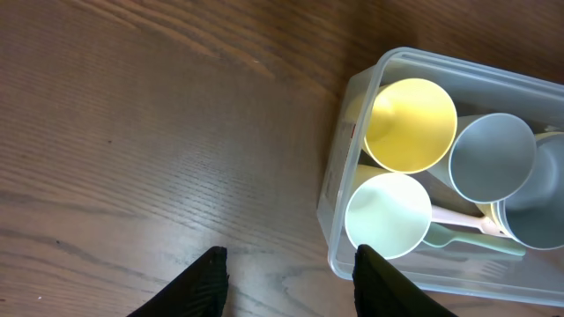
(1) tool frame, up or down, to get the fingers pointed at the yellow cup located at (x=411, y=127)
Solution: down
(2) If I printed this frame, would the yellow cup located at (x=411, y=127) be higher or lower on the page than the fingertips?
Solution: higher
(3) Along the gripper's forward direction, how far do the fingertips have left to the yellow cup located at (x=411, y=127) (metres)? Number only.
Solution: 0.189
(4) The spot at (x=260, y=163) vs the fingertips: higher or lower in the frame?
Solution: higher
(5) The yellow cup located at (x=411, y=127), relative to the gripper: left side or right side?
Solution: right
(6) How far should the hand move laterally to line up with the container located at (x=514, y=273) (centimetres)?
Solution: right: 30.2
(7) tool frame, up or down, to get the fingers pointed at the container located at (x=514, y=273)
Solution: down
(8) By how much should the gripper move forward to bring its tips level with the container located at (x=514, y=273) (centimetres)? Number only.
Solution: 19.8
